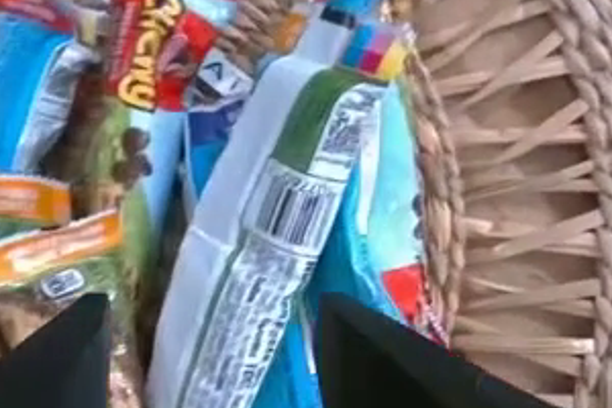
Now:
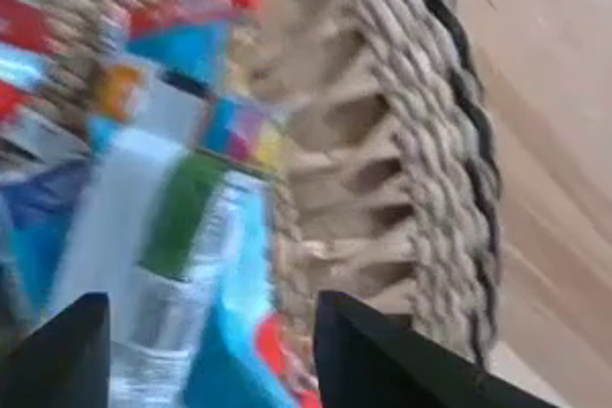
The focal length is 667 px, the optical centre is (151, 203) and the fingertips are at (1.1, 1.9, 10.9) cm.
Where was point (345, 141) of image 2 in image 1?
[526, 124]
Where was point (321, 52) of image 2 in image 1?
[507, 34]
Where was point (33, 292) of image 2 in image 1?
[197, 193]
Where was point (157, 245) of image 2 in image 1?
[290, 141]
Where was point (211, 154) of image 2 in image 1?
[346, 69]
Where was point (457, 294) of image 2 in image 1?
out of view
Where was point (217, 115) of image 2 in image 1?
[356, 38]
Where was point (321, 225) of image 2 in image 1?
[489, 203]
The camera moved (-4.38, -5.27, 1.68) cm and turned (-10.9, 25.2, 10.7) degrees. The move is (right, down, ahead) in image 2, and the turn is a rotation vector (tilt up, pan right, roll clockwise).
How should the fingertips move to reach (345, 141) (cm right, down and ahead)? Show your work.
Match in image 1: (526, 124)
Lens distortion: small
Corrected for the turn = (526, 124) rotated by (10.9, -25.2, -10.7) degrees = (179, -30)
Parallax in y = -30 - 141 = -171 px
Pixels from centre = -30 - 203 = -233 px
Depth = (focal length * move down - pixels from centre * move ahead) / parallax = (667 * (-5.27) - (-233) * 1.68) / (-171) = (-3515.09 - (-391.44)) / (-171) = -3123.65 / (-171) = 18.3 cm
Right of the camera = (x - centre x) * depth / focal length = (345 - 151) * 18.3 / 667 = 5.3 cm
Down from the camera = (y - centre y) * depth / focal length = (141 - 203) * 18.3 / 667 = -1.7 cm
Offset = (right, down, depth) - fingertips = (5.3, -1.7, 18.3) - (1.1, 1.9, 10.9) = (4.2, -3.6, 7.4) cm
Between the fingers? no
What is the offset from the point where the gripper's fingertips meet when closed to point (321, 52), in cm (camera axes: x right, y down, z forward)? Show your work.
Match in image 1: (507, 34)
Lens distortion: small
Corrected for the turn = (507, 34) rotated by (10.9, -25.2, -10.7) degrees = (152, -118)
Parallax in y = -118 - 52 = -170 px
Pixels from centre = -118 - 203 = -321 px
Depth = (focal length * move down - pixels from centre * move ahead) / parallax = (667 * (-5.27) - (-321) * 1.68) / (-170) = (-3515.09 - (-539.28)) / (-170) = -2975.81 / (-170) = 17.5 cm
Right of the camera = (x - centre x) * depth / focal length = (321 - 151) * 17.5 / 667 = 4.5 cm
Down from the camera = (y - centre y) * depth / focal length = (52 - 203) * 17.5 / 667 = -4.0 cm
Offset = (right, down, depth) - fingertips = (4.5, -4.0, 17.5) - (1.1, 1.9, 10.9) = (3.4, -5.9, 6.6) cm
Between the fingers? no
